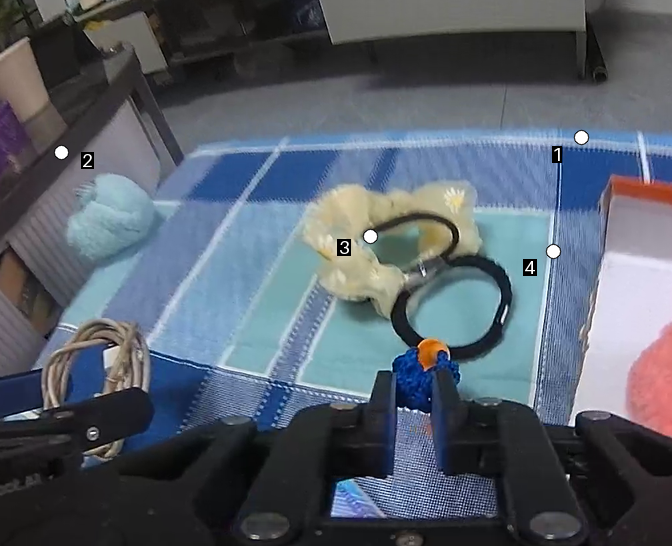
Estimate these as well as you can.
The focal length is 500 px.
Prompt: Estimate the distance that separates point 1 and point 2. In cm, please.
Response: 50.9 cm

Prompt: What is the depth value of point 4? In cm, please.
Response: 25.3 cm

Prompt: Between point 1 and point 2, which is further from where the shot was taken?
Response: point 2

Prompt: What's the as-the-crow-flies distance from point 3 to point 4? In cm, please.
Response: 10.1 cm

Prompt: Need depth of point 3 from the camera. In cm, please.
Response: 25.4 cm

